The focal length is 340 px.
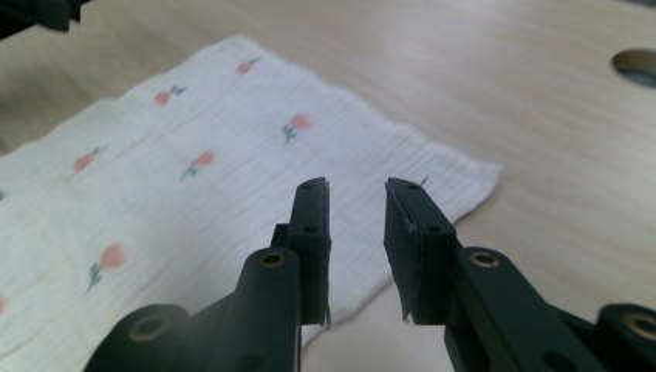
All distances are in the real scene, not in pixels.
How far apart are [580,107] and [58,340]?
358 mm

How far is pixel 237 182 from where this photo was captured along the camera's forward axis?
0.232 meters

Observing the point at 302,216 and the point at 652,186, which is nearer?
the point at 302,216

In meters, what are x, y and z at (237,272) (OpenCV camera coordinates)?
(-0.052, 0.050, 0.193)

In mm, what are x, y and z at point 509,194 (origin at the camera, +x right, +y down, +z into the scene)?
(110, 5, 203)

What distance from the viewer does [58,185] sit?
0.250 meters

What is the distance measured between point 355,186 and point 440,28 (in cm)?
19.2

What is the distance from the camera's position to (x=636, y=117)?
22.5 centimetres

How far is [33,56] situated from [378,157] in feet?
1.343

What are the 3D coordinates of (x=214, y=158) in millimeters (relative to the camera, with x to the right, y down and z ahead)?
(-83, -20, 247)

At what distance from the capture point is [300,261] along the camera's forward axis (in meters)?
0.075

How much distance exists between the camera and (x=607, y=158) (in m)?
0.209

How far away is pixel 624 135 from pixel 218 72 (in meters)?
0.317

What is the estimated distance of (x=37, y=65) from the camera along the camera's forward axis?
359 mm

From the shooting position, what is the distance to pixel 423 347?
0.527 feet

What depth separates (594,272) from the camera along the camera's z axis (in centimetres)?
17.2

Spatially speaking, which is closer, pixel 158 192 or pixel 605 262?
pixel 605 262

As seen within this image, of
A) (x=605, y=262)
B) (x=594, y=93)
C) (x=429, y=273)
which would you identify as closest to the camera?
(x=429, y=273)

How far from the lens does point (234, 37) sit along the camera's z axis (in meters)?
0.342

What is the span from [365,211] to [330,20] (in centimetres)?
22.6

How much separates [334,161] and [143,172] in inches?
5.60

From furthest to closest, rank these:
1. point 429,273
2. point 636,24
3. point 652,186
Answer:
point 636,24
point 652,186
point 429,273
